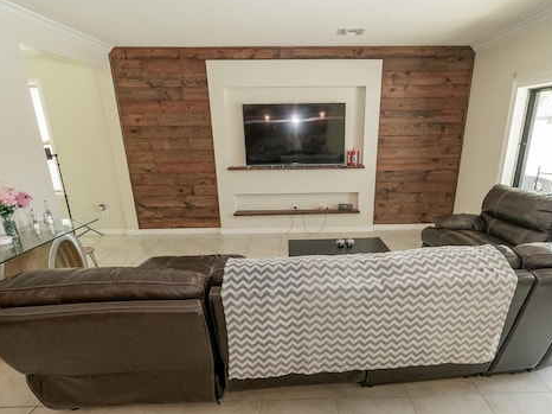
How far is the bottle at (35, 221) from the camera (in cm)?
243.4
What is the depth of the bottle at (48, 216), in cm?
255.3
